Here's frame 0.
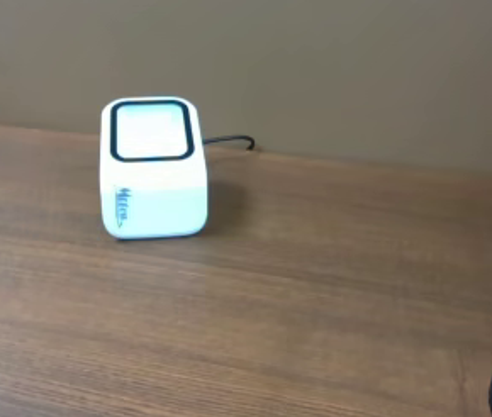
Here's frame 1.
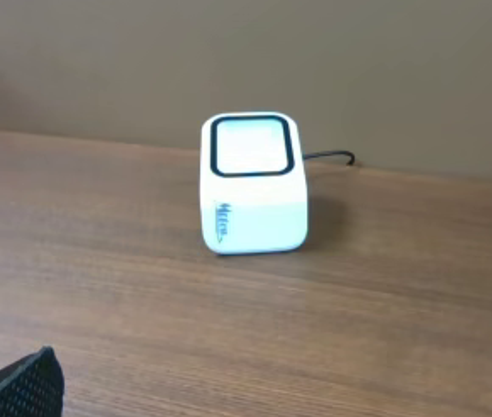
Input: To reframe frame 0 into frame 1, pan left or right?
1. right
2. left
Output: 2.
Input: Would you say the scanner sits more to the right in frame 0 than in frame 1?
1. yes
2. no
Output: 2.
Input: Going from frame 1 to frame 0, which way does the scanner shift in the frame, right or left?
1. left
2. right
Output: 1.
